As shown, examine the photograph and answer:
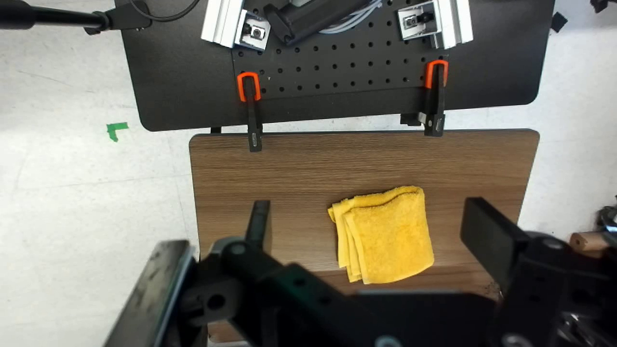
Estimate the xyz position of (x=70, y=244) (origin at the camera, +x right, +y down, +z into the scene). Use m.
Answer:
(-0.928, 0.272, 1.384)

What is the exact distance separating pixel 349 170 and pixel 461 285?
0.378 meters

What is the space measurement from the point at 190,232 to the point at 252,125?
1064 millimetres

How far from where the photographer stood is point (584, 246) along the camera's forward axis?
141.5cm

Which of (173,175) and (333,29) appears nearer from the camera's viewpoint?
(333,29)

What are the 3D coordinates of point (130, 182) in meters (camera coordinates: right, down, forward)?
(-0.663, 0.029, 1.320)

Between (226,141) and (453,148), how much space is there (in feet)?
1.339

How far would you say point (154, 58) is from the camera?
0.480 metres

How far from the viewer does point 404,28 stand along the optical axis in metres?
0.489

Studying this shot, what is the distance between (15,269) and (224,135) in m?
1.361

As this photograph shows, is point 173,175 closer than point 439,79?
No

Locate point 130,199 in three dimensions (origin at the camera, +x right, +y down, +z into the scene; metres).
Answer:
(-0.675, 0.094, 1.344)

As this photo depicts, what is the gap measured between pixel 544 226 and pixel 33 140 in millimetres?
2014

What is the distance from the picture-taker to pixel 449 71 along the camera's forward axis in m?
0.532

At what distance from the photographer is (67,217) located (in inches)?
52.83

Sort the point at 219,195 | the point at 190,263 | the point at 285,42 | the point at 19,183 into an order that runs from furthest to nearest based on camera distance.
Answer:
the point at 19,183 → the point at 219,195 → the point at 285,42 → the point at 190,263

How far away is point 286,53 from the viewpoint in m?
0.485

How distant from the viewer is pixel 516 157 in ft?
2.194

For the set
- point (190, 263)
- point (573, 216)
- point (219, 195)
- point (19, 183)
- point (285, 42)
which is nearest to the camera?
point (190, 263)

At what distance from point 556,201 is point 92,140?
182.7 centimetres

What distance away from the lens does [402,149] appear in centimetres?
63.8

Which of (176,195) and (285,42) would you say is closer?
(285,42)

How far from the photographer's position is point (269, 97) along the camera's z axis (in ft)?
1.650
